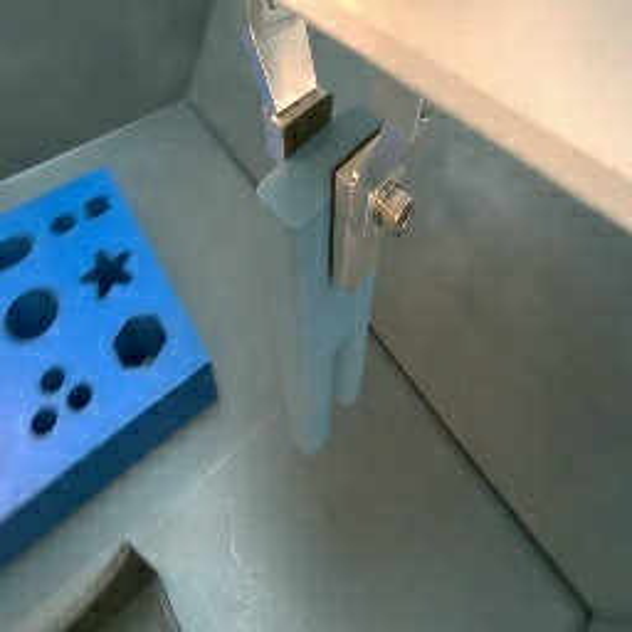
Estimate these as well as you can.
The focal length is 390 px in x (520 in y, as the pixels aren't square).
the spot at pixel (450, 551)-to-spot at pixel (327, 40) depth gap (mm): 118
